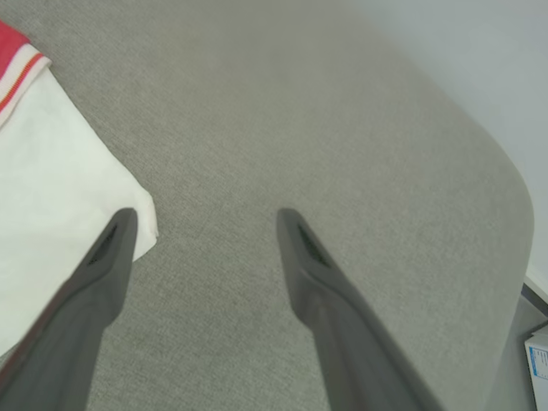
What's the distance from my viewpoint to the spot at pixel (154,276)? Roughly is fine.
~21 cm
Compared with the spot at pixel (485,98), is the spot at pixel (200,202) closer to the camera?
Yes
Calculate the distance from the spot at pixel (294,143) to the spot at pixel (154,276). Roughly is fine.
~14 cm
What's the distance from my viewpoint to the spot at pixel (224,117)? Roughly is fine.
~24 cm
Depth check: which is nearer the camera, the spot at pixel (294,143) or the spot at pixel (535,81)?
The spot at pixel (294,143)
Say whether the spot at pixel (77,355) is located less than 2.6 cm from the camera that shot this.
No
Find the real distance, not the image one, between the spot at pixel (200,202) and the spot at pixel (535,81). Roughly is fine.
~46 cm
